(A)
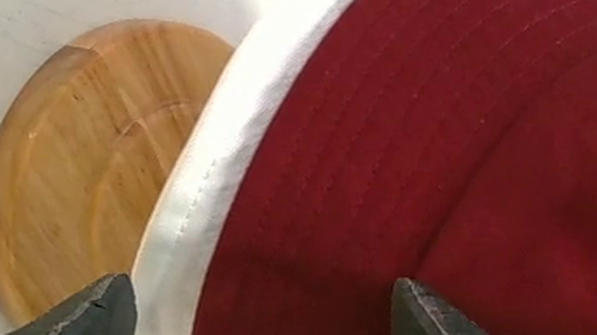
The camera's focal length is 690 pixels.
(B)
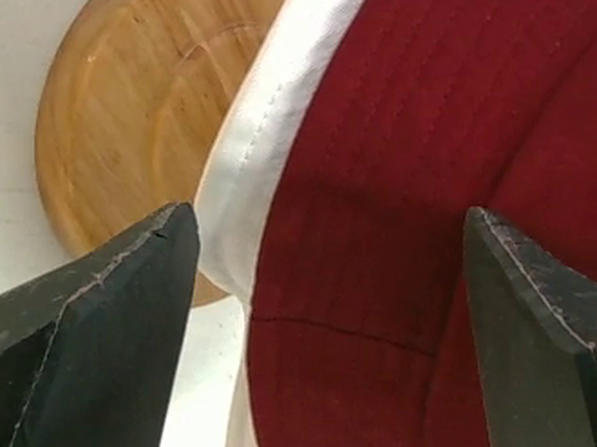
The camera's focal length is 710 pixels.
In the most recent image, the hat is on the right.
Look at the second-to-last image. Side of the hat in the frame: right.
